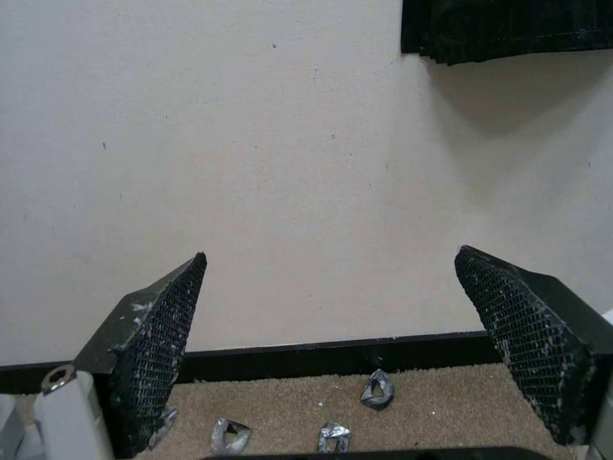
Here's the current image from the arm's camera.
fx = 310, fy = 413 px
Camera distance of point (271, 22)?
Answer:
approx. 39.0 centimetres
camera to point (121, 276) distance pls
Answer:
approx. 52.0 centimetres
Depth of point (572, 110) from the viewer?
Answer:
approx. 41.8 centimetres
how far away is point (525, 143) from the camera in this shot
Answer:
approx. 43.3 centimetres
